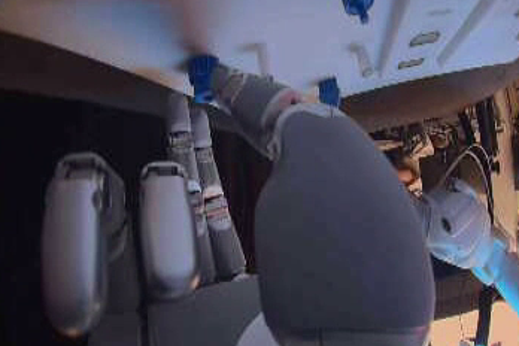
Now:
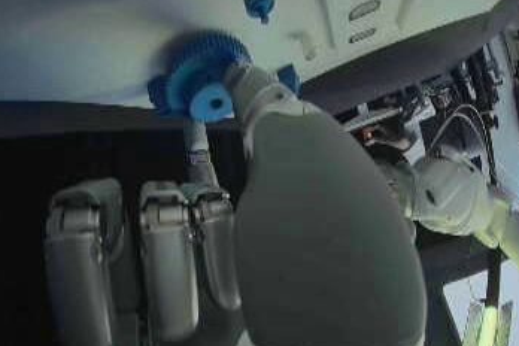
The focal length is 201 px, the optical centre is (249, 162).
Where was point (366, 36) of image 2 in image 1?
[413, 65]
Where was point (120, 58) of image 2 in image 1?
[174, 17]
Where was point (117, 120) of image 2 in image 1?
[140, 98]
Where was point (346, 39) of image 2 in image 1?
[397, 64]
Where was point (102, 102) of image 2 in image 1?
[132, 70]
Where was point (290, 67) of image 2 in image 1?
[333, 80]
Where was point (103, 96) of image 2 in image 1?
[136, 63]
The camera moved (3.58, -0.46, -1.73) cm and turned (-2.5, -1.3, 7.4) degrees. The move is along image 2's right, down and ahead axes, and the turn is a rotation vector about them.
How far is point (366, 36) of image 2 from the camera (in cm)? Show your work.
In image 1: (413, 65)
Lens distortion: too large to triangulate
Depth by eye ≈ 14.8 cm
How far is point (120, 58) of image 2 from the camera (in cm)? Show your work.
In image 1: (174, 17)
Lens distortion: too large to triangulate
Depth by eye ≈ 9.8 cm
